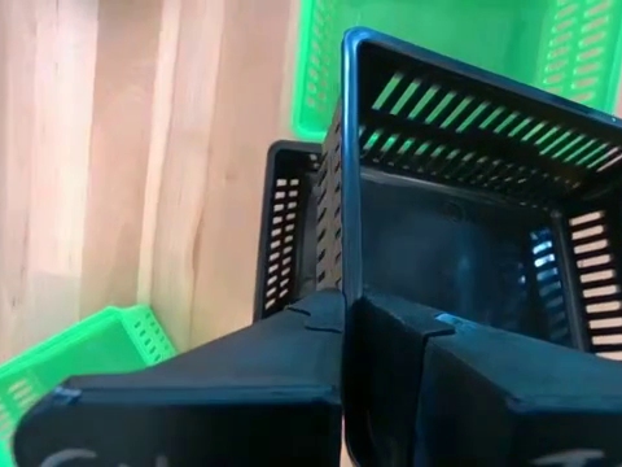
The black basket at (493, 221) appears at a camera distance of 0.214 m.
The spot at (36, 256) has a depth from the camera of 0.341 m.
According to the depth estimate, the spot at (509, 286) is 0.205 m from the camera.
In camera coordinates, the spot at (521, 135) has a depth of 0.184 m.
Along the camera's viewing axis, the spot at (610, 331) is 0.200 m out.
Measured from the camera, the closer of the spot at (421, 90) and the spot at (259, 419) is the spot at (259, 419).
